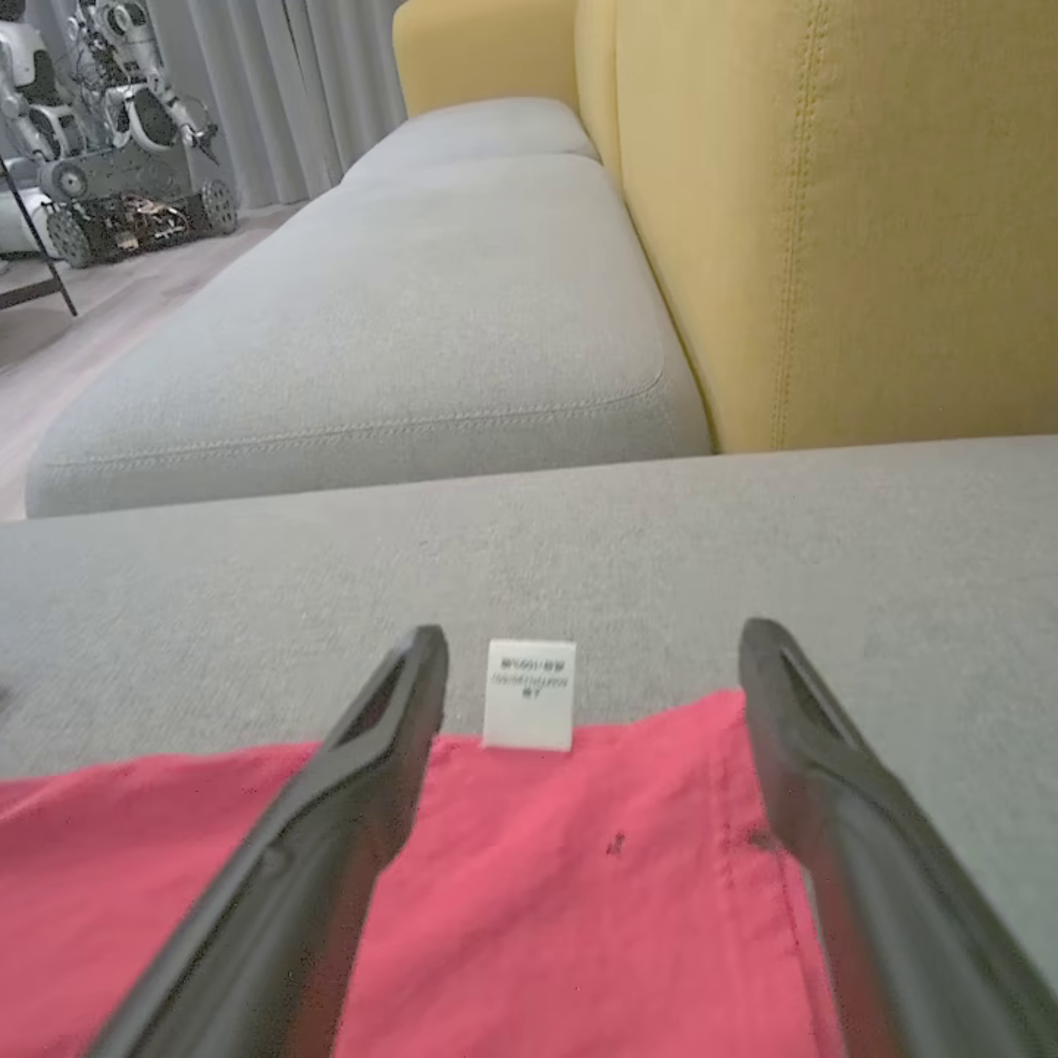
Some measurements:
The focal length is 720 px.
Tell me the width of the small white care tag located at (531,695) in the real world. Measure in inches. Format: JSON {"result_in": 1.0}
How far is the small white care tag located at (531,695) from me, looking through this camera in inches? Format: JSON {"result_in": 8.4}
